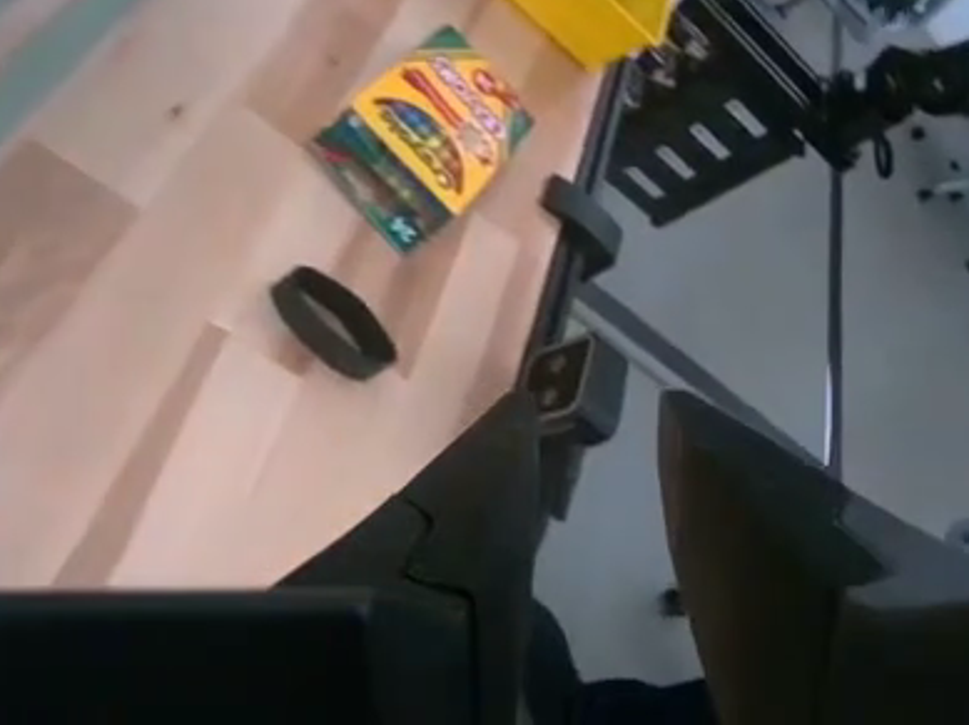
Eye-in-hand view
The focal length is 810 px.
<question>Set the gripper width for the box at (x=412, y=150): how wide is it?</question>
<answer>Approx. 2.9 in</answer>
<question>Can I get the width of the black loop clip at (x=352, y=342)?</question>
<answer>Approx. 1.1 in</answer>
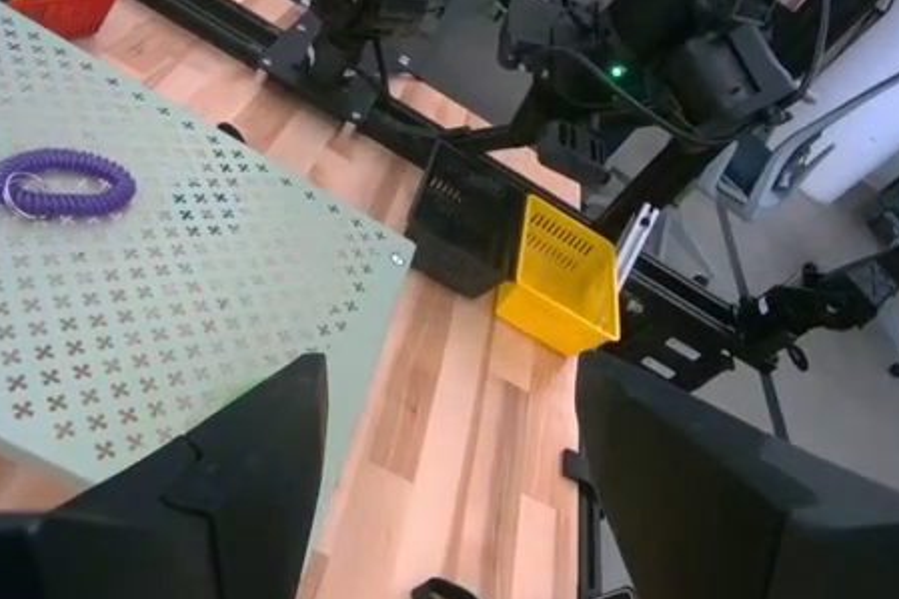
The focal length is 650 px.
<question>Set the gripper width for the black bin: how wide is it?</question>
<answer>Approx. 4.4 in</answer>
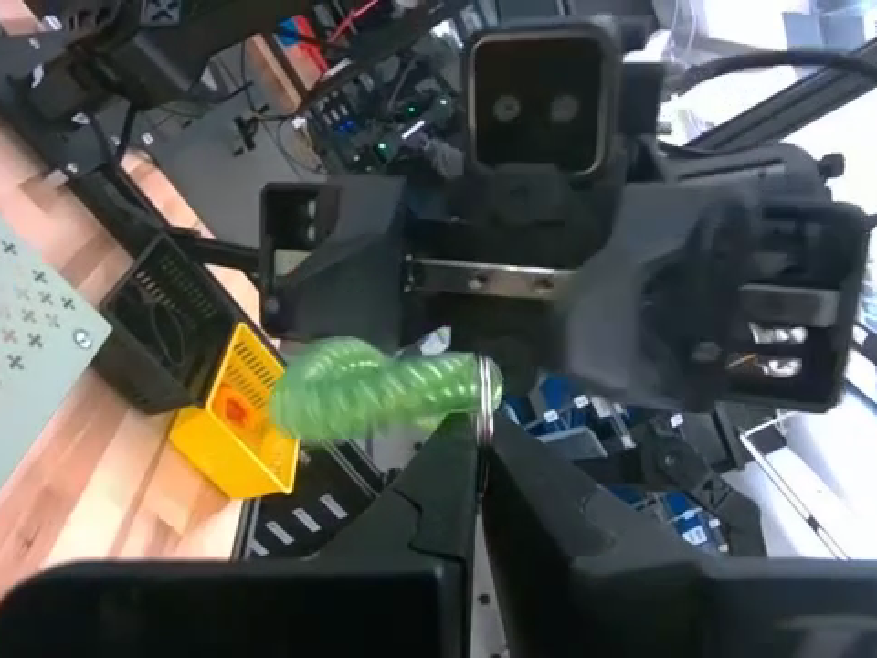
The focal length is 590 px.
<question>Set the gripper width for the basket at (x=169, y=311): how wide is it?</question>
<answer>Approx. 4.2 in</answer>
